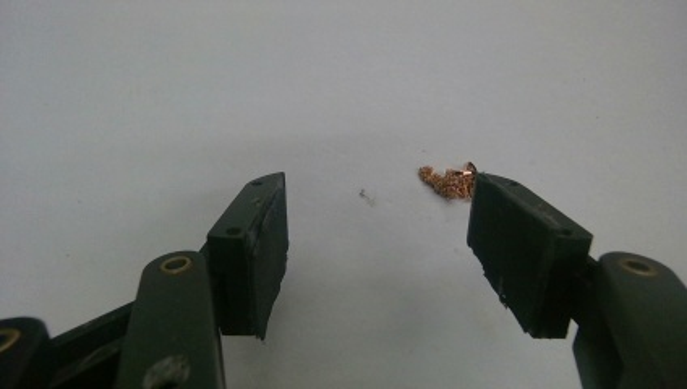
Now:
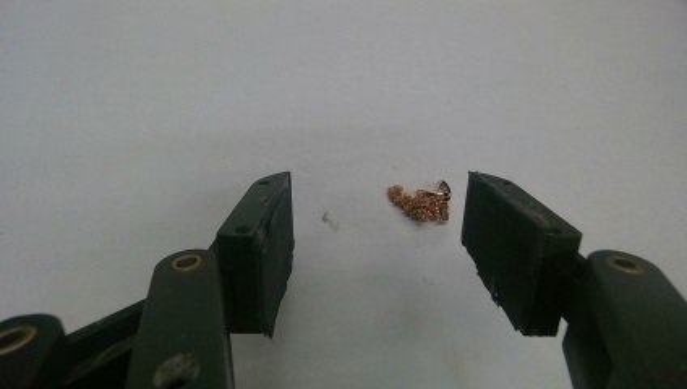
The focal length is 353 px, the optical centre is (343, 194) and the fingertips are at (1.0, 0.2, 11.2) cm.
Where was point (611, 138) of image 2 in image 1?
[629, 127]
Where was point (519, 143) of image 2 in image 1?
[539, 131]
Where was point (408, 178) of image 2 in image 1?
[437, 160]
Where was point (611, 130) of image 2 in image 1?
[629, 120]
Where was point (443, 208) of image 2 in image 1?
[470, 186]
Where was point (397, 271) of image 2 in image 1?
[429, 242]
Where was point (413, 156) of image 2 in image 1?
[442, 140]
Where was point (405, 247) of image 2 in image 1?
[435, 221]
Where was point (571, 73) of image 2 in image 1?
[587, 68]
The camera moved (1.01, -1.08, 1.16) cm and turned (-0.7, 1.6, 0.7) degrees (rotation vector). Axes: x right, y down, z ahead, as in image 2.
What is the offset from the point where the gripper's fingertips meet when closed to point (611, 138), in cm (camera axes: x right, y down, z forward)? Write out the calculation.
Match in image 1: (629, 127)
Lens distortion: small
Corrected for the turn = (629, 127) rotated by (0.7, -1.6, -0.7) degrees = (613, 121)
Parallax in y = 121 - 138 = -17 px
Pixels from centre = 121 - 194 = -73 px
Depth = (focal length * move down - pixels from centre * move ahead) / parallax = (353 * (-1.08) - (-73) * 1.16) / (-17) = (-381.24 - (-84.68)) / (-17) = -296.56 / (-17) = 17.4 cm
Right of the camera ≈ 13.4 cm
Down from the camera ≈ -2.8 cm
From the fingertips = (right, down, depth) - fingertips = (13.4, -2.8, 17.4) - (1.0, 0.2, 11.2) = (12.4, -3.0, 6.2) cm
Between the fingers? no
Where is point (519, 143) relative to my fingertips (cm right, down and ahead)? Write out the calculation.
Match in image 1: (539, 131)
Lens distortion: small
Corrected for the turn = (539, 131) rotated by (0.7, -1.6, -0.7) degrees = (526, 125)
Parallax in y = 125 - 143 = -18 px
Pixels from centre = 125 - 194 = -69 px
Depth = (focal length * move down - pixels from centre * move ahead) / parallax = (353 * (-1.08) - (-69) * 1.16) / (-18) = (-381.24 - (-80.04)) / (-18) = -301.2 / (-18) = 16.7 cm
Right of the camera = (x - centre x) * depth / focal length = (519 - 343) * 16.7 / 353 = 8.3 cm
Down from the camera = (y - centre y) * depth / focal length = (143 - 194) * 16.7 / 353 = -2.4 cm
From the fingertips = (right, down, depth) - fingertips = (8.3, -2.4, 16.7) - (1.0, 0.2, 11.2) = (7.3, -2.6, 5.5) cm
Between the fingers? no
